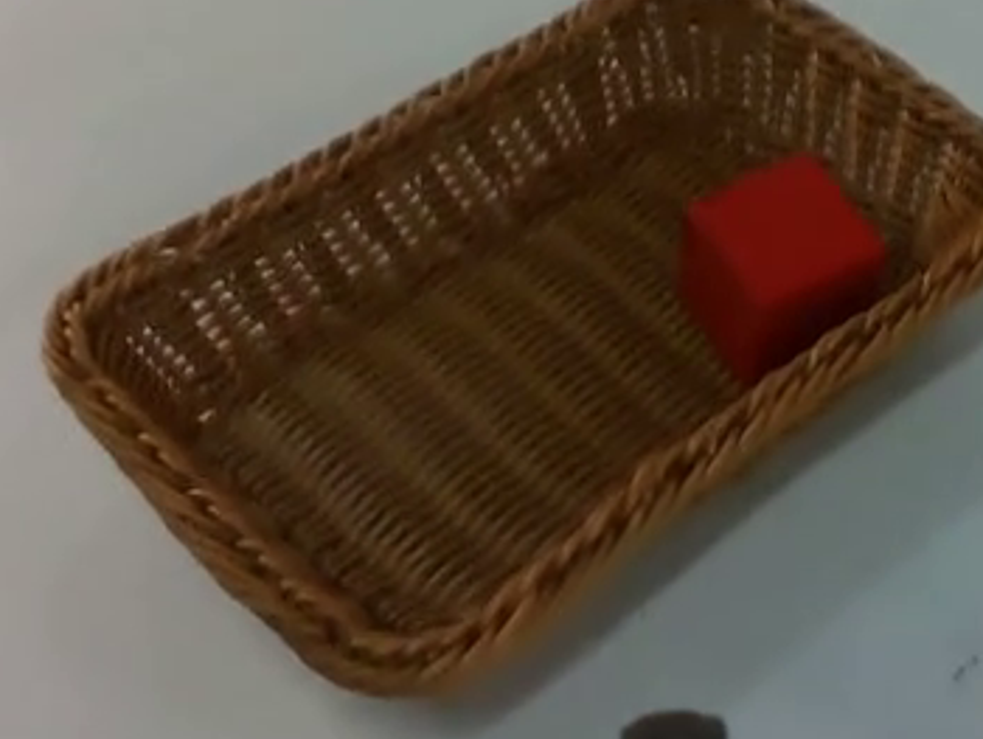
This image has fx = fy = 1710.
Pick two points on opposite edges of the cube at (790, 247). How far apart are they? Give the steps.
Actual size ≈ 7.1 cm
Edges: (690, 317), (856, 203)
Size in pixels = √((856 − 690)² + (317 − 203)²) = 201 px
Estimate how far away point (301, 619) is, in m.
0.463
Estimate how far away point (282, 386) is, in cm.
57.8
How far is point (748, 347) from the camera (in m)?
0.554
